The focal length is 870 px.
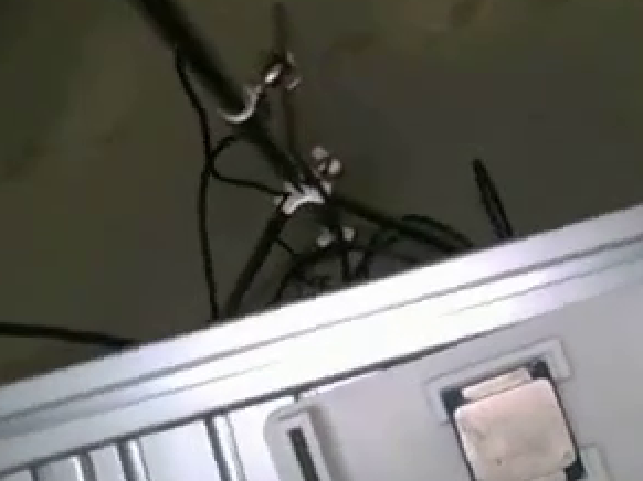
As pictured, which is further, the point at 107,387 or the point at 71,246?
the point at 71,246

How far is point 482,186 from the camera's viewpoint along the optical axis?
4.052 ft

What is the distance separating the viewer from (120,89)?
1.33 m

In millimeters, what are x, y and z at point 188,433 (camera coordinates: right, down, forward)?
(-57, 84, 379)

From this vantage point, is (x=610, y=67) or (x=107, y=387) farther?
(x=610, y=67)

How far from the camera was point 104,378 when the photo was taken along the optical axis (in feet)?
1.26

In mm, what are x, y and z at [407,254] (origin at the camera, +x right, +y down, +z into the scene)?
(110, 19, 1103)

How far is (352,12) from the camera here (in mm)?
1319

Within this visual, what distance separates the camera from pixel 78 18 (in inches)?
53.61

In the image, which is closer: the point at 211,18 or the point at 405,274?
the point at 405,274

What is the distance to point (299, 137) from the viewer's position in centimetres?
129.4

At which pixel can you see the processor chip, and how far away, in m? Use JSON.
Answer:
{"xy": [507, 431], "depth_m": 0.339}

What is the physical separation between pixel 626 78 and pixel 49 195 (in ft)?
2.80

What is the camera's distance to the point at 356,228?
1.10 meters

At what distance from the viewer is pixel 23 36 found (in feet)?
4.48

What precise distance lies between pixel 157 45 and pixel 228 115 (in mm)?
806

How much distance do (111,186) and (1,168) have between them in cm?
16.6

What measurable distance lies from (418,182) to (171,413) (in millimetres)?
916
